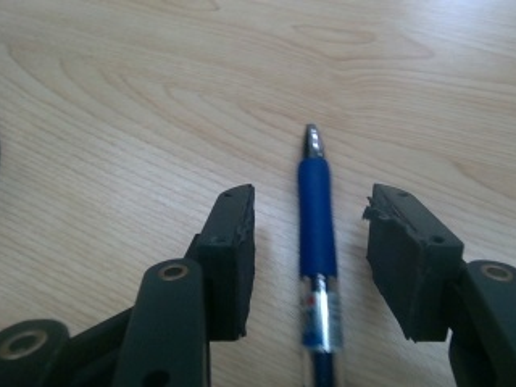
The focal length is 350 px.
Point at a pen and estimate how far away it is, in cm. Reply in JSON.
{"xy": [320, 302], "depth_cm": 10.1}
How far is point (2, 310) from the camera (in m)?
0.113
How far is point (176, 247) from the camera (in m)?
0.118
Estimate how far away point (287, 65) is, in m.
0.148
